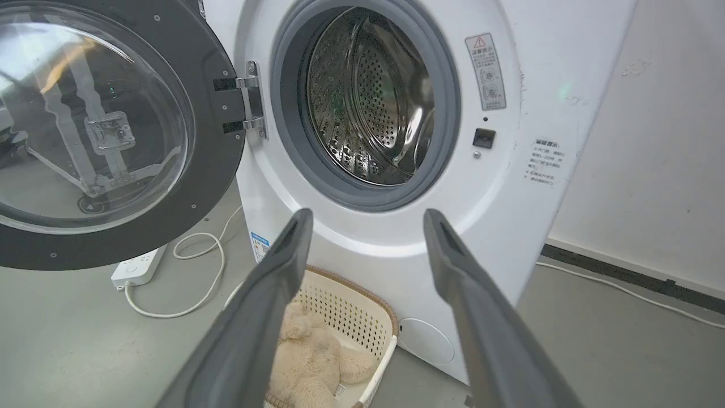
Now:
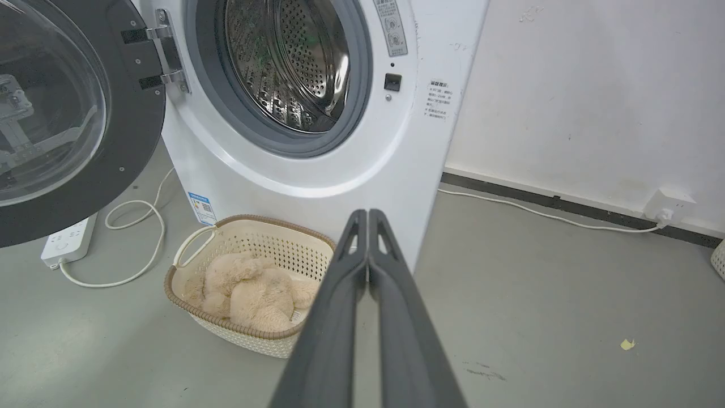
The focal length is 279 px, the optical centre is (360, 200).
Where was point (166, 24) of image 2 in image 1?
[255, 74]
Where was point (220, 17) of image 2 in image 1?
[303, 70]
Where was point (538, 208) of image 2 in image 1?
[647, 293]
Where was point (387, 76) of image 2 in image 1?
[478, 131]
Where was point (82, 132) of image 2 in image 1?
[162, 169]
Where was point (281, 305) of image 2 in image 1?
[326, 377]
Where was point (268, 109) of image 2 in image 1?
[337, 157]
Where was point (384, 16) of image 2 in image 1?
[480, 66]
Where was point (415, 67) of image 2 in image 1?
[516, 122]
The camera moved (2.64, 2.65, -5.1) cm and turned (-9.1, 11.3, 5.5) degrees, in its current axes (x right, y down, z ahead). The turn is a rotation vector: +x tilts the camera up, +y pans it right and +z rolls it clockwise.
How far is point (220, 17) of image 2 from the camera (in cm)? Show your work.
Same point in image 1: (303, 70)
Lens distortion: small
With the camera's turn undone = (303, 70) rotated by (9.1, -11.3, -5.5) degrees = (216, 9)
Parallax in y = 9 - 17 = -8 px, too small to triangulate
Estimated depth ~ 48.3 cm
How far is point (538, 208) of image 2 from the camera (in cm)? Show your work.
Same point in image 1: (647, 293)
Lens distortion: too large to triangulate
Estimated depth ~ 94.5 cm
